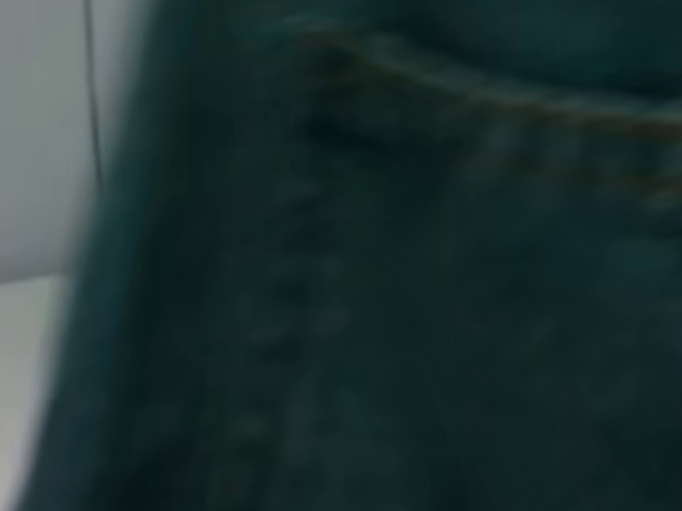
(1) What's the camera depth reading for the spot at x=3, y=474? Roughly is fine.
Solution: Its depth is about 57 cm.
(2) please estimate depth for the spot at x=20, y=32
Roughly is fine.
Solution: 110 cm, roughly.
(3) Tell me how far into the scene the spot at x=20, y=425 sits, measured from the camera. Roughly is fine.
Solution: About 65 cm from the camera.
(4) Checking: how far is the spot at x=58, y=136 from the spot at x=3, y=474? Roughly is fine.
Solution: Roughly 61 cm in a straight line.
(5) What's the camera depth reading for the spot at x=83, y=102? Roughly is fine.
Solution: Looks like 115 cm.
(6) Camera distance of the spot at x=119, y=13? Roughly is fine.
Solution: Close to 116 cm.
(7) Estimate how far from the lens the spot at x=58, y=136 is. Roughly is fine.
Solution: Around 114 cm.
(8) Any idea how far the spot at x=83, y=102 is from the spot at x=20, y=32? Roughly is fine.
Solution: Close to 9 cm.
